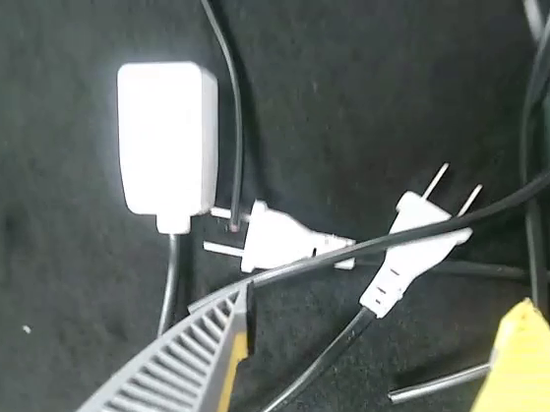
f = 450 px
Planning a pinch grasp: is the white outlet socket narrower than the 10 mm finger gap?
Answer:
No.
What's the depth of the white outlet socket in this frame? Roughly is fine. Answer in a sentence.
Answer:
The distance from the camera to the white outlet socket is 148 mm.
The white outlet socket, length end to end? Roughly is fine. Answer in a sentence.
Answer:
The overall length of the white outlet socket works out to 57 mm.
